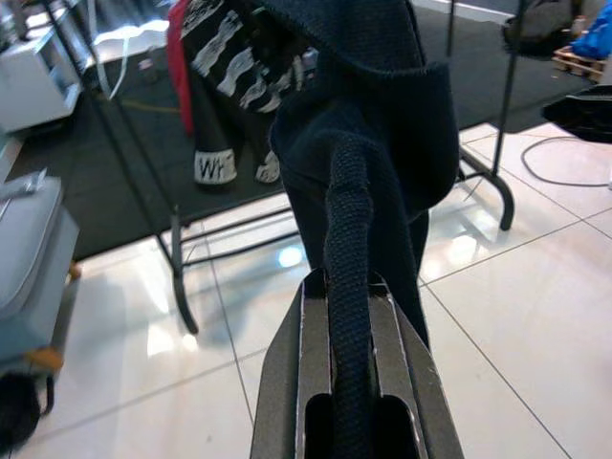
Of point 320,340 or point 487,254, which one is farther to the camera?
point 487,254

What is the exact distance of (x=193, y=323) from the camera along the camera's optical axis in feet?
3.25

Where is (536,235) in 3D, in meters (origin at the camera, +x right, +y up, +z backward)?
(0.660, -0.023, -1.095)

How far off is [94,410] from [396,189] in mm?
997

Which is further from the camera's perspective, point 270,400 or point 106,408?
point 106,408

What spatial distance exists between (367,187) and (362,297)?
31mm

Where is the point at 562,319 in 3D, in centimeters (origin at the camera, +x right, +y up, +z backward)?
(59.3, -21.3, -88.2)

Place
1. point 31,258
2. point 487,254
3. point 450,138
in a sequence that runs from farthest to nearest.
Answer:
point 487,254
point 31,258
point 450,138

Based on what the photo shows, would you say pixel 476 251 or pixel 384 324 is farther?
pixel 476 251

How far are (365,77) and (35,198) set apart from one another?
3.494 feet

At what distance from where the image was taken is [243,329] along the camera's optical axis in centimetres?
98.4

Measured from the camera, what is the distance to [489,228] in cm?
114.2

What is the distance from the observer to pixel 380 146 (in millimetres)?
107

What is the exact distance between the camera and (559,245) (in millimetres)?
1058

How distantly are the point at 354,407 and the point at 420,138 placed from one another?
0.09 meters

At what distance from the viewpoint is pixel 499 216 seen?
3.819 feet

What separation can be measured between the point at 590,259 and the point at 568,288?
0.426ft

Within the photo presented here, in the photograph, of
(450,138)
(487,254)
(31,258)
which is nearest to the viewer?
(450,138)

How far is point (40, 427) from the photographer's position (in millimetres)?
840

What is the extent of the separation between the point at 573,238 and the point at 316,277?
1.23 metres

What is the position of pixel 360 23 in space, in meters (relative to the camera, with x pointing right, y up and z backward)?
(0.016, 0.060, -0.113)

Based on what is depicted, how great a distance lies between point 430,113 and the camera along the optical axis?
12.0 centimetres

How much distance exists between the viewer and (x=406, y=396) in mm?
63
